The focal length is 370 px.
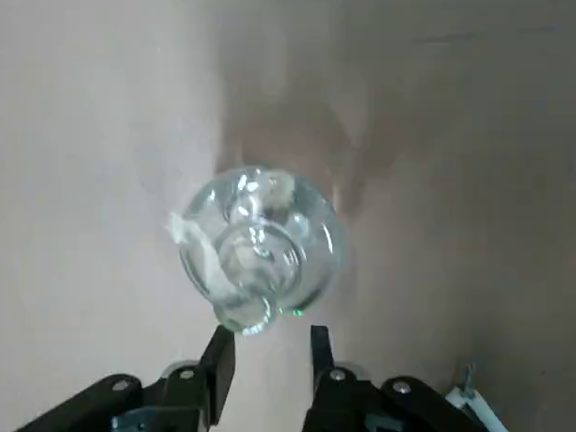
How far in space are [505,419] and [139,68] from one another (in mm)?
336

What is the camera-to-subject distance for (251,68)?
7.22 inches

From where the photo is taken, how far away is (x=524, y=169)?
0.634 ft

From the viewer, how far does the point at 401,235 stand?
0.696ft

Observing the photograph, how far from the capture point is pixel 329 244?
0.163m

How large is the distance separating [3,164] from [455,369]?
31.4 cm

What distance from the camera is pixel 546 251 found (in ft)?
0.690

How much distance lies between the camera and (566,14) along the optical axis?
0.545ft

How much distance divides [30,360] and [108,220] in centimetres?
14.2

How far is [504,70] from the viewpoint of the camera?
0.577 feet

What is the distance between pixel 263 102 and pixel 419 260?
128mm

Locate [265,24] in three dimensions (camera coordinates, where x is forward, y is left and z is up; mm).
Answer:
(176, 10, 91)

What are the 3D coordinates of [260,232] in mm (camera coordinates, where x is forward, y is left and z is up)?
(142, 11, -7)

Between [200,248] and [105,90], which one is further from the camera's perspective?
[105,90]

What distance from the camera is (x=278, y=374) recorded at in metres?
0.259

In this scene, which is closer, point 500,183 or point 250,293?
point 250,293

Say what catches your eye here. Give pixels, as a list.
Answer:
- clear glass alcohol lamp (261, 244)

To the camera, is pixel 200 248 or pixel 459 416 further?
pixel 200 248
